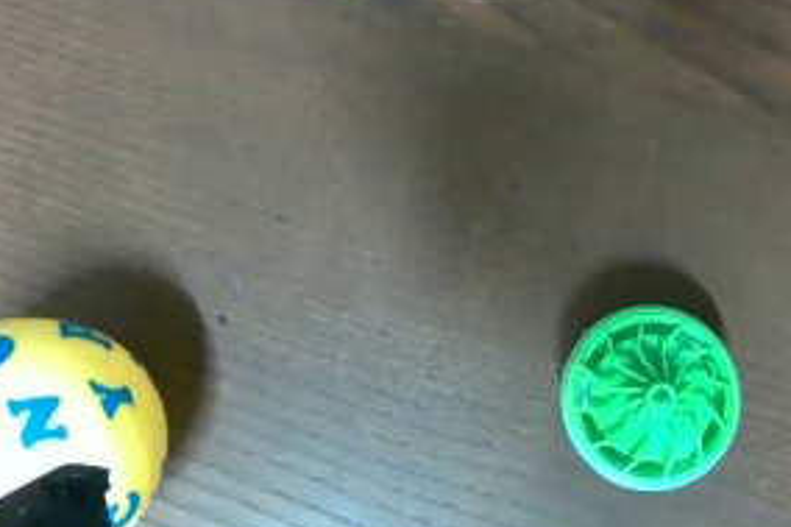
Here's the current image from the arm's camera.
### If I poke the right side of the green disc, as seen in the image, does it move closer to the yellow ball?
yes

### Suppose the yellow ball and the green disc switched positions. On which side of the green disc would the yellow ball then be, right or left?
right

